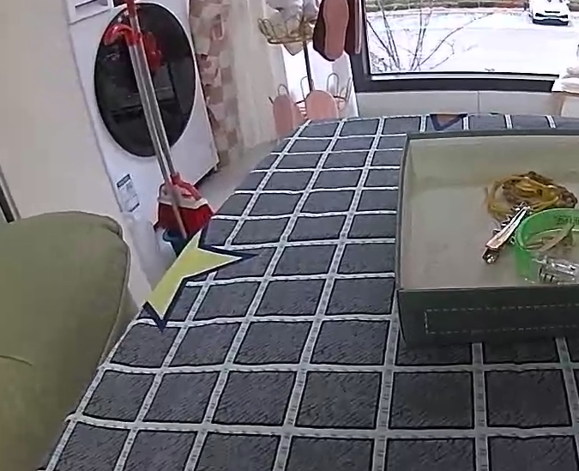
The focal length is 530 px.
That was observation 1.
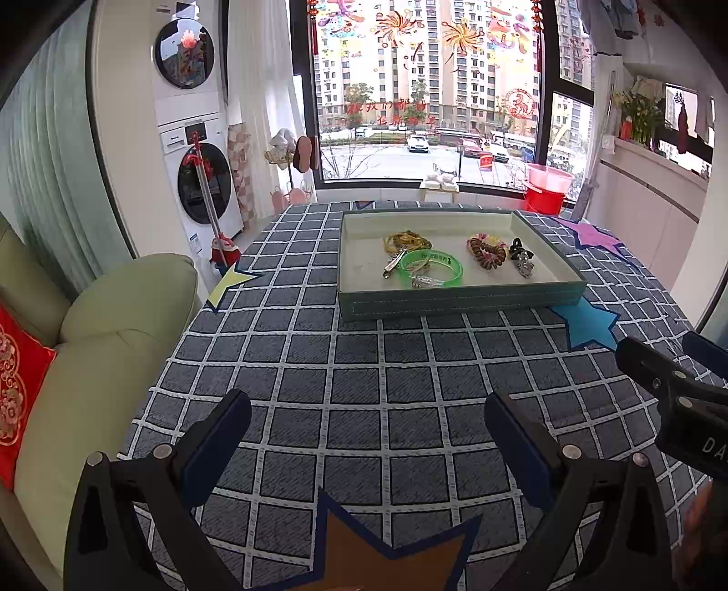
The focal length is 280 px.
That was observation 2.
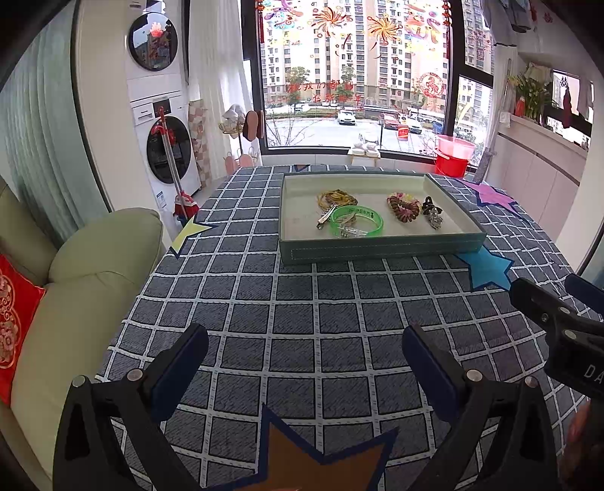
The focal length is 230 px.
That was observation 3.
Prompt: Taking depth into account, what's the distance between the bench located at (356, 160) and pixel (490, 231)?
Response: 67.5 in

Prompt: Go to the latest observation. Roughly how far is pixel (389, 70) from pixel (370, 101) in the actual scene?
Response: 14.3 in

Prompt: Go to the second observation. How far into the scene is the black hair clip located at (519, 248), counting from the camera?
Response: 13.4 in

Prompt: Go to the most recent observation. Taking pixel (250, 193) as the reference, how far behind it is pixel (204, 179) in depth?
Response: 54.2 in

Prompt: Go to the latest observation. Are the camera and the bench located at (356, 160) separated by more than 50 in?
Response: yes

